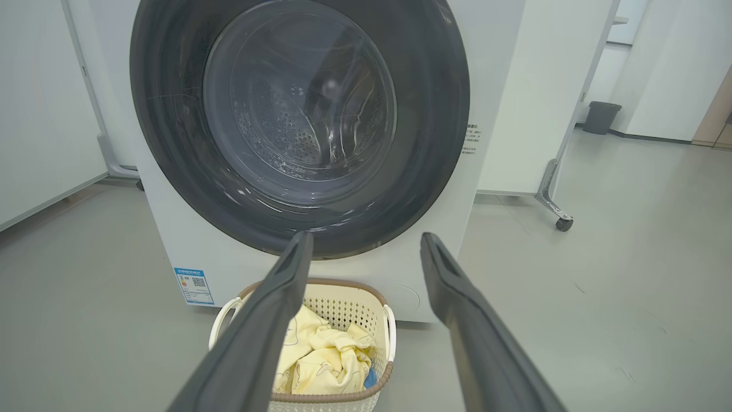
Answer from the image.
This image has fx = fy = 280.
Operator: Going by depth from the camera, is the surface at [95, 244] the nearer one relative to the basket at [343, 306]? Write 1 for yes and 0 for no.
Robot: 0
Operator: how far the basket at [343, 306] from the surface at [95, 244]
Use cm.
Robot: 83.5 cm
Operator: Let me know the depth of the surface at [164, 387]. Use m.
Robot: 0.498 m
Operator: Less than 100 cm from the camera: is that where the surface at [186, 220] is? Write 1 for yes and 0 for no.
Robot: 1
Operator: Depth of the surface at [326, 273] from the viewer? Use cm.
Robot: 56.8 cm
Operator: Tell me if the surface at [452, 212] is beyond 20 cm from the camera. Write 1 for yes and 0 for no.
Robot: 1
